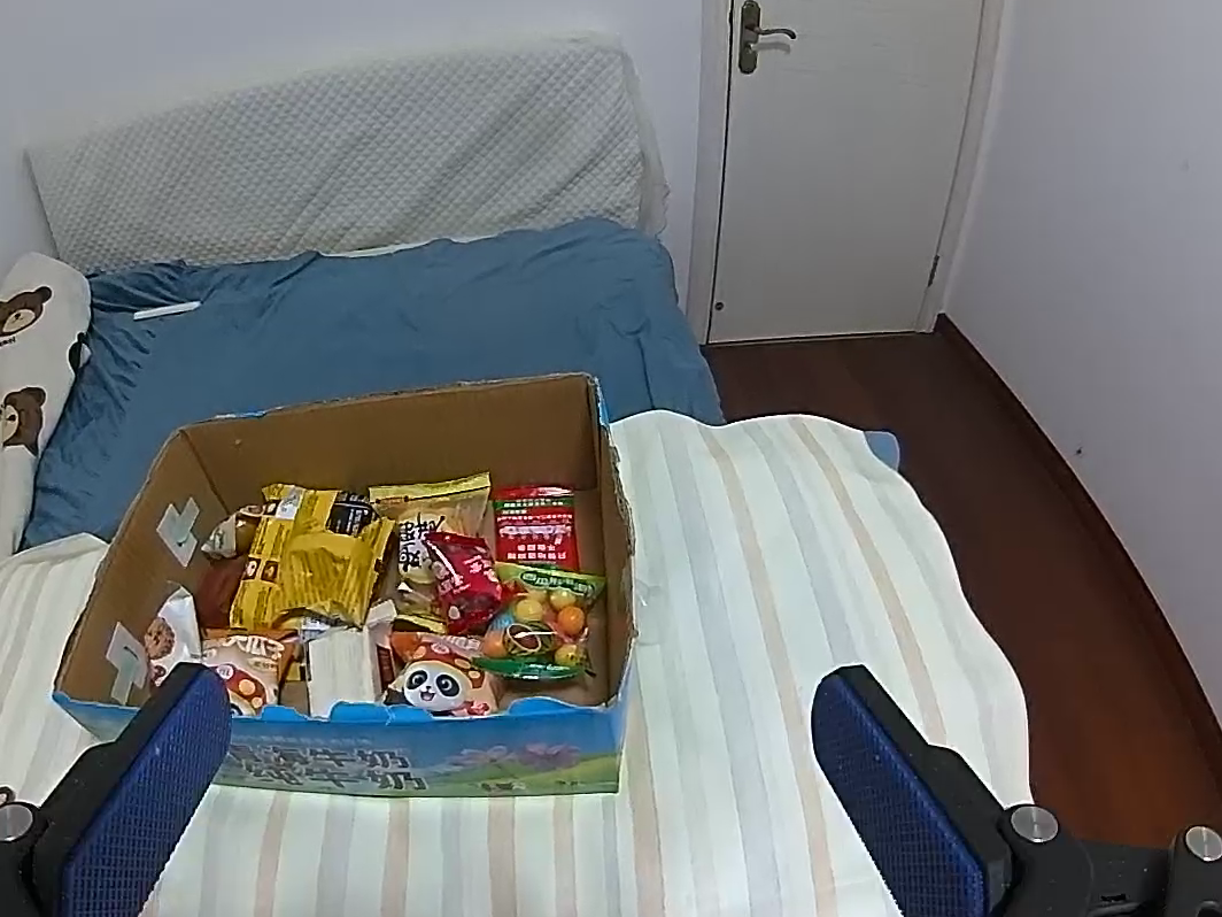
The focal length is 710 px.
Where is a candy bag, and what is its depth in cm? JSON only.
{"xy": [539, 632], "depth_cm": 40.2}
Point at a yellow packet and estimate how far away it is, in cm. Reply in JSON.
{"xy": [316, 549], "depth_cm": 43.6}
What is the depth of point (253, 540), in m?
0.51
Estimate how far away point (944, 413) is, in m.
1.75
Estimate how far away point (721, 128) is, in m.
1.55
